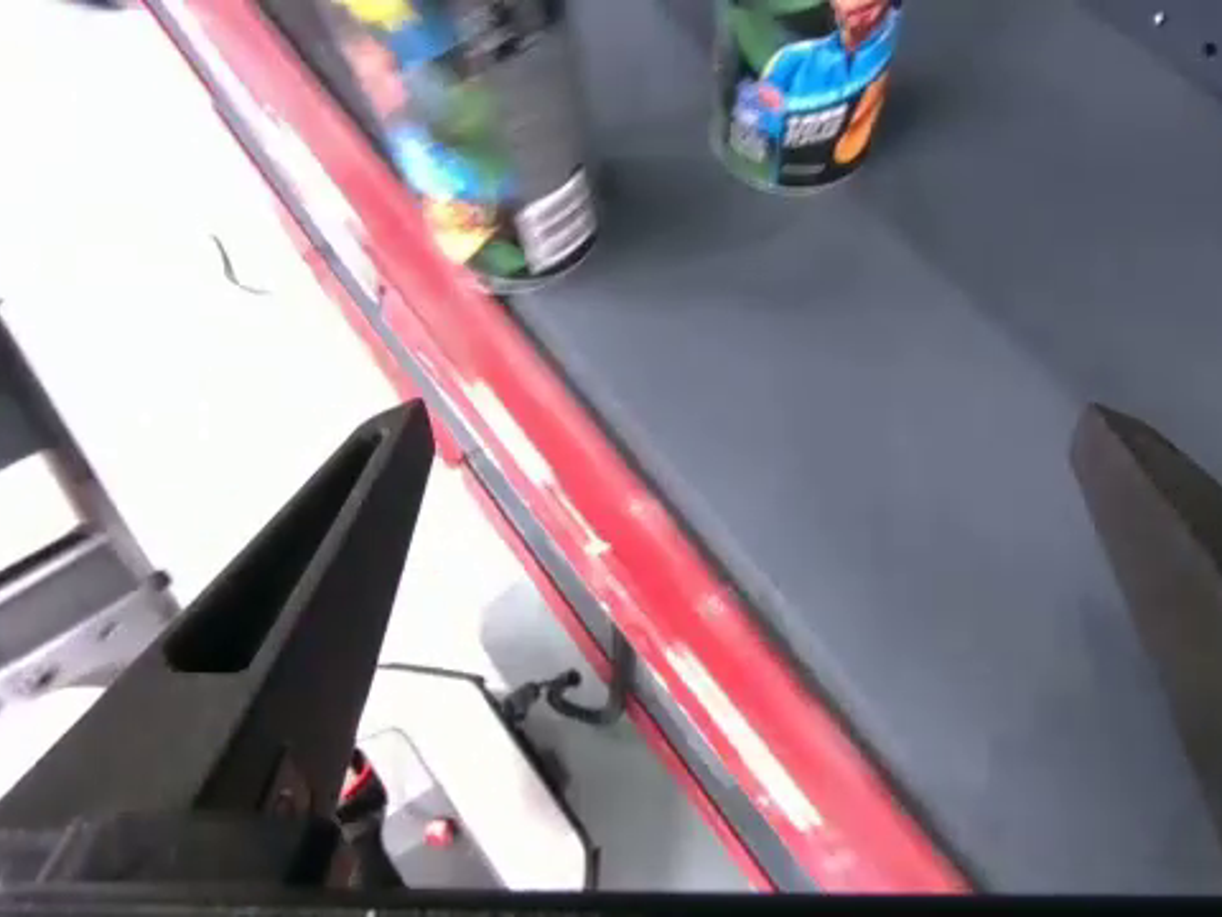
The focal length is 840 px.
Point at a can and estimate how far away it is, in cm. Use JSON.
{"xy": [803, 49], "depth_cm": 26.4}
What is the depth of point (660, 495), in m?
0.285
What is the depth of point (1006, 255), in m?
0.322
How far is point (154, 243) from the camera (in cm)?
148.5
